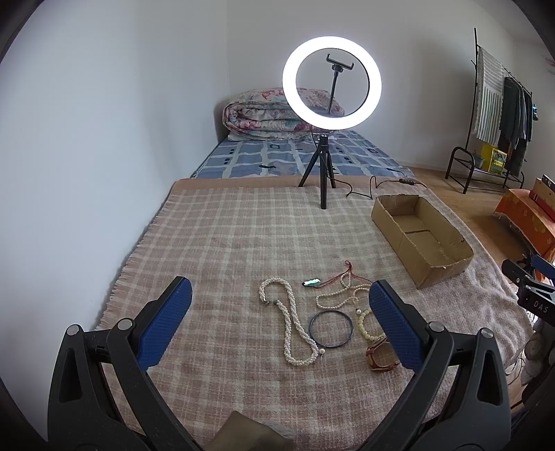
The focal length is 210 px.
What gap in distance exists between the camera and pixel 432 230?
18.62 inches

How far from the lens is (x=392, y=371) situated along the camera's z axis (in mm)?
225

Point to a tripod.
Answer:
(331,80)

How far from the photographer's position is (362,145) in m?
1.269

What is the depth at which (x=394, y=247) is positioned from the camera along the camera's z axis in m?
0.429

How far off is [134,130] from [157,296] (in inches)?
16.14

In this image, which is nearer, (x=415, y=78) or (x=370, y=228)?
(x=370, y=228)

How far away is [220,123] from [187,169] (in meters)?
0.648

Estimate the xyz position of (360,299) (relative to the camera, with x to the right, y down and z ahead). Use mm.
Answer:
(146, 143, 341)

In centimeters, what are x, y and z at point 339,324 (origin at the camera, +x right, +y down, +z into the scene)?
(9.8, 17.0, 30.5)

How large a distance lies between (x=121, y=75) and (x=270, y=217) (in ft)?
1.767

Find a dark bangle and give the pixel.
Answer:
(331,328)

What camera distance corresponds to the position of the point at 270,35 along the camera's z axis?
1.234 m

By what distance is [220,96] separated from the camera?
1219mm

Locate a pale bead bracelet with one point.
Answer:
(360, 324)

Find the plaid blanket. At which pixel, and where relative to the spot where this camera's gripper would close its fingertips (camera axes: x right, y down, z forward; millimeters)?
[225,243], offset (-118, 20, 334)

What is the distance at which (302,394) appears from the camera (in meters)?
0.215

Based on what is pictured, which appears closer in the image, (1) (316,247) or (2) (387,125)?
(1) (316,247)

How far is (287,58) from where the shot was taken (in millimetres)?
1354

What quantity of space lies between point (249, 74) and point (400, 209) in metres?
1.547

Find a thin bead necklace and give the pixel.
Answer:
(338, 298)

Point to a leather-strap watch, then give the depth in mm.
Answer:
(379, 357), 248 mm

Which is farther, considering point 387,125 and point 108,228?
point 387,125
